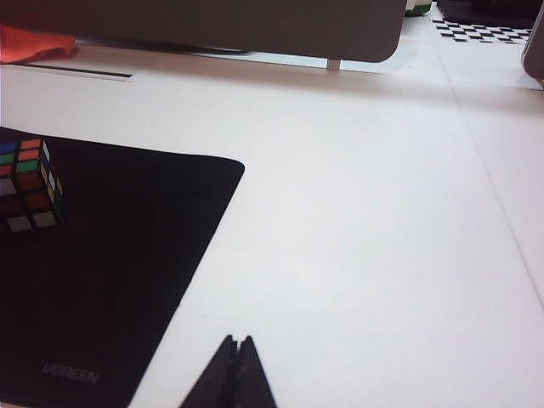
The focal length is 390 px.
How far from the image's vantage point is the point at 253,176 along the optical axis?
16.51 inches

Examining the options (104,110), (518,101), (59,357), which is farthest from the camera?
(518,101)

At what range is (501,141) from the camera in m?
0.508

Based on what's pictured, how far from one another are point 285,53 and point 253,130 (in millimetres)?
259

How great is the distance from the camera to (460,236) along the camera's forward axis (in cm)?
35.5

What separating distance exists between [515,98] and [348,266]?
506 mm

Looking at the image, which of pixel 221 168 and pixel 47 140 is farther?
pixel 47 140

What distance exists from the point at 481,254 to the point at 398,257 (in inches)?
2.95

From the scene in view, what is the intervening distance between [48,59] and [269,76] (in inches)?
15.43

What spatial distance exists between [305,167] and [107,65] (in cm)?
45.3

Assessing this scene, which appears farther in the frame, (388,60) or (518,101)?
(388,60)

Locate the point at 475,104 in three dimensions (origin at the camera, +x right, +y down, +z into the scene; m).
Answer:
(0.308, -0.151, 0.602)

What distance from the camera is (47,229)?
333mm

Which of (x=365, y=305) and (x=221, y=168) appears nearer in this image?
(x=365, y=305)

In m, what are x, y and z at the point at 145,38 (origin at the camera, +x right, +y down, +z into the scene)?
(-0.244, -0.306, 0.724)

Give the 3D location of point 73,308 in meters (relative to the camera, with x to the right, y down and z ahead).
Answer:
(-0.142, 0.074, 0.272)

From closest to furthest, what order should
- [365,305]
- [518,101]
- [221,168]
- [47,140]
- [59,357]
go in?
[59,357]
[365,305]
[221,168]
[47,140]
[518,101]

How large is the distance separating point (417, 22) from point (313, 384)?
103.9cm

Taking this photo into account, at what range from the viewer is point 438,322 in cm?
27.9

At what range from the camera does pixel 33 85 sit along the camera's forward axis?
592 millimetres

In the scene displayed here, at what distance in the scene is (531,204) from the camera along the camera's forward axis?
1.313 feet

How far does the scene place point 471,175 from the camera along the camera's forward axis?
43.9 cm

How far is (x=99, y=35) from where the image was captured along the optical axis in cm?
73.6
